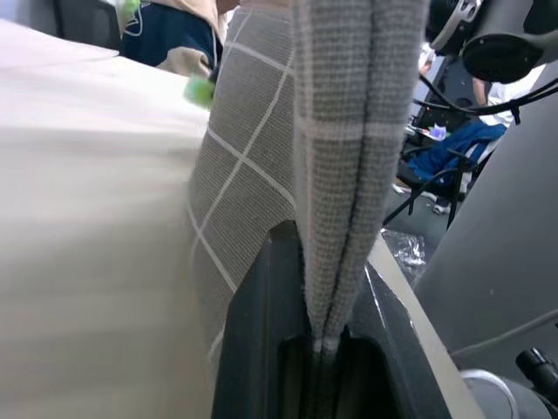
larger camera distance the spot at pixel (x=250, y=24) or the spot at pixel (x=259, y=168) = The spot at pixel (x=250, y=24)
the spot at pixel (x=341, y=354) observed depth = 60 mm
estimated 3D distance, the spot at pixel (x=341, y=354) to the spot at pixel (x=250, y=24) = 140 mm
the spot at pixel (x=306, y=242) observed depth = 64 mm
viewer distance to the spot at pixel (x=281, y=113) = 117 mm
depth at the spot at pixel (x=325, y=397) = 61 mm
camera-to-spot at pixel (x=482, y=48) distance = 297 mm
